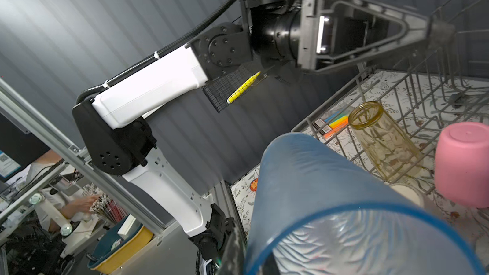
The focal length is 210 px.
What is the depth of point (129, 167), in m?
0.35
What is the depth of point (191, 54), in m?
0.27
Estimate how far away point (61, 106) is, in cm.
59.7
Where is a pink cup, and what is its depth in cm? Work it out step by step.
Location: (471, 166)
Endpoints: (469, 206), (472, 122)
Size in the image = √((472 - 469)² + (206 - 122)²) = 84 px
Actual size ≈ 11.8 cm
Depth = focal length · actual size / size in the image = 210 · 11.8 / 84 = 29.5 cm
